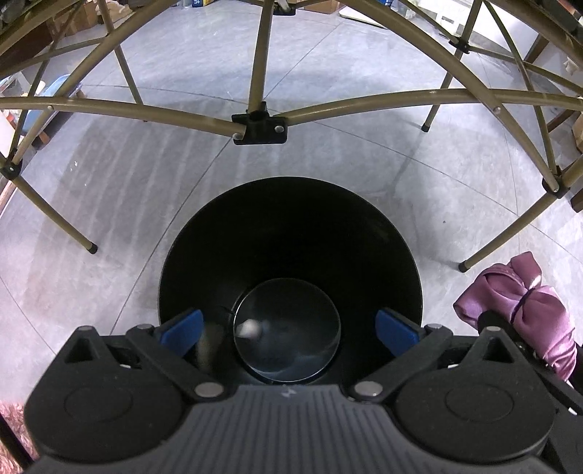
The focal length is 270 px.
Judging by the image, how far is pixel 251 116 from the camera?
0.723 feet

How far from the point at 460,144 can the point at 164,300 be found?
845 millimetres

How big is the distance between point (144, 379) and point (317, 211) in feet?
0.80

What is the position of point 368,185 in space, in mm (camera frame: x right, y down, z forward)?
(175, -131, 585)

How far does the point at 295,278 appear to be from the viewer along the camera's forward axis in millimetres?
480

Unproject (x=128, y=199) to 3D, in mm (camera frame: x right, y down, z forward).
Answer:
(-382, -103, 558)

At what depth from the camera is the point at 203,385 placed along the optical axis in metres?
0.06

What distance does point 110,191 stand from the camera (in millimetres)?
567

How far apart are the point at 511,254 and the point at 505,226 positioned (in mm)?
82

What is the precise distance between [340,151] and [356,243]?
0.40m

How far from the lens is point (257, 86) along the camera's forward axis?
0.767ft

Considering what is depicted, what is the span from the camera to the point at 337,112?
21.2 centimetres

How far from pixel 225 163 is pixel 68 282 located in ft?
1.54

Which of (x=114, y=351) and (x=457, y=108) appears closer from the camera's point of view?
(x=114, y=351)

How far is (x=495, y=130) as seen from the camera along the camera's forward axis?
72.6 cm

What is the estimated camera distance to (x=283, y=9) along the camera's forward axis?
0.37 meters

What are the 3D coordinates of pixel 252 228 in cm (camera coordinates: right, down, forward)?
(-4.2, -1.7, 30.2)

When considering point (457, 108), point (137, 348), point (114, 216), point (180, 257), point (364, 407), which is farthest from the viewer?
point (457, 108)

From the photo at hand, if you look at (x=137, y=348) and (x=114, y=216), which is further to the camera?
(x=114, y=216)

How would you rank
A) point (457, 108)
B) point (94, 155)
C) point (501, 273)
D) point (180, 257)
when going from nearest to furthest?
point (501, 273) < point (180, 257) < point (94, 155) < point (457, 108)

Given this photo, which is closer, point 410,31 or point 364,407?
point 364,407

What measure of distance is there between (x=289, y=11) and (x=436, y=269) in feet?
1.95

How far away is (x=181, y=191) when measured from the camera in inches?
22.35
